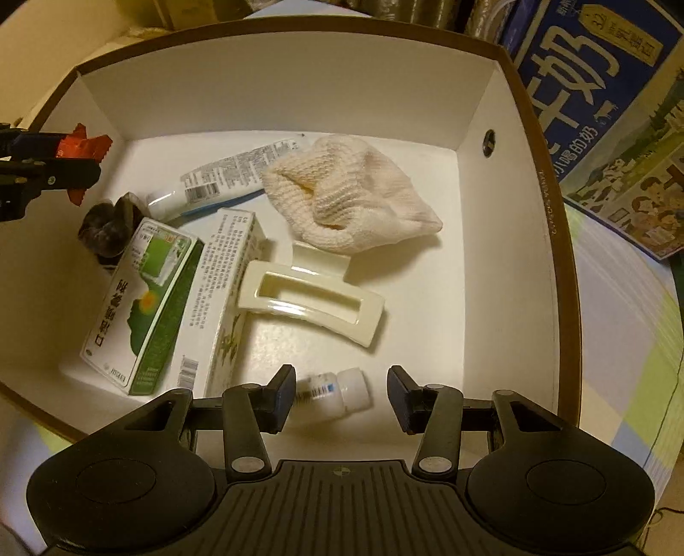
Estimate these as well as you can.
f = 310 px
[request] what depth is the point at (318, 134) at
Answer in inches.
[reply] About 9.9in.
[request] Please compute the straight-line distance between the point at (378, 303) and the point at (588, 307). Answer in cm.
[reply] About 19.3cm.
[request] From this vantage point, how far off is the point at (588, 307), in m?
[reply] About 0.216m.
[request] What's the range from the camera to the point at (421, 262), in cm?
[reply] About 22.2cm.
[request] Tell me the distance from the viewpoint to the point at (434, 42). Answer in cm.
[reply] About 15.0cm.
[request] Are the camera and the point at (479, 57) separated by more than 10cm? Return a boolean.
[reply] True
